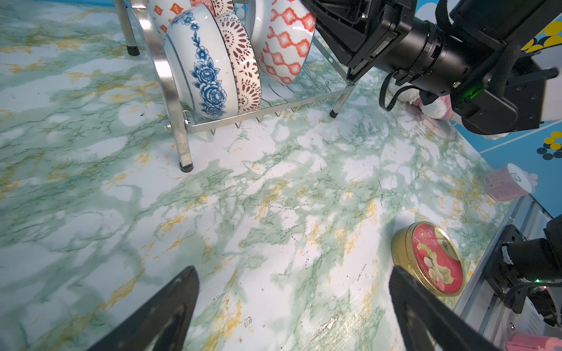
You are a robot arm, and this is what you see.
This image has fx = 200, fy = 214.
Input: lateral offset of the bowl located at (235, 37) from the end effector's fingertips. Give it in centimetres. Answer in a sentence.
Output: The off-center distance of the bowl located at (235, 37) from the gripper centerline is 5.8 centimetres left.
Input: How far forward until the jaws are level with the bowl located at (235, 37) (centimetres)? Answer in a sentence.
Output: The approach depth from the fingertips to the bowl located at (235, 37) is about 17.9 centimetres.
